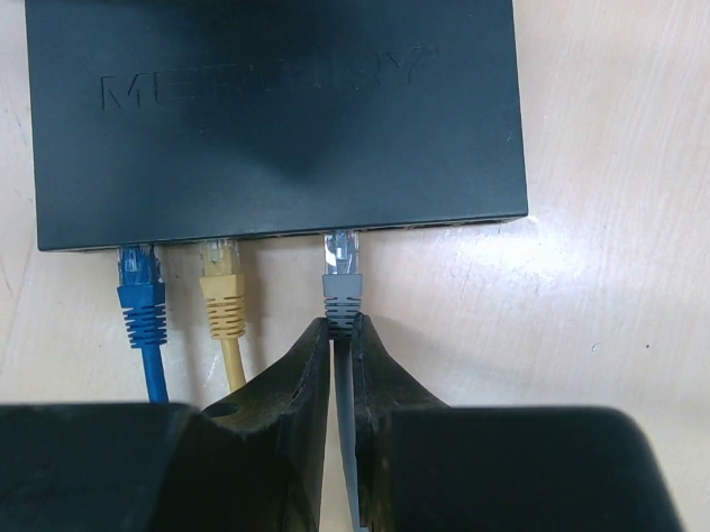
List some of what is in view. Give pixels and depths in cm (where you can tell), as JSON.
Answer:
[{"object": "flat black plastic switch", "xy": [278, 155], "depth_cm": 13.7}, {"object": "grey cable plug", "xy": [343, 281]}]

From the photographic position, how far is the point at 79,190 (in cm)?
14.3

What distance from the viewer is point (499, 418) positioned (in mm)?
34

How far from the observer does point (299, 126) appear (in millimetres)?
137

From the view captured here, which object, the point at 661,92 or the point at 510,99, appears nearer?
the point at 510,99

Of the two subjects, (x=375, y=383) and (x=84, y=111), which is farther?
(x=84, y=111)

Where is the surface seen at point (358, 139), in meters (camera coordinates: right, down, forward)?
(0.001, -0.039, 0.136)

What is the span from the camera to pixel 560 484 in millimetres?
31

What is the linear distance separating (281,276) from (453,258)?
65mm

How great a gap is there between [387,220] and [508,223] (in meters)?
0.055

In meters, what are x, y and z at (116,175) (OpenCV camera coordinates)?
(-0.076, -0.029, 0.142)

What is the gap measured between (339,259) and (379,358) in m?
0.045

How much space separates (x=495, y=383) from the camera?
16.5 cm

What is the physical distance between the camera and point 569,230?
0.163 m

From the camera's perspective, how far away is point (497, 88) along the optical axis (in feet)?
0.440

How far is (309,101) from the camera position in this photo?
13.7cm

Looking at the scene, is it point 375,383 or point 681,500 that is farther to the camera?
point 681,500

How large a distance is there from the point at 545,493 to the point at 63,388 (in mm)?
194
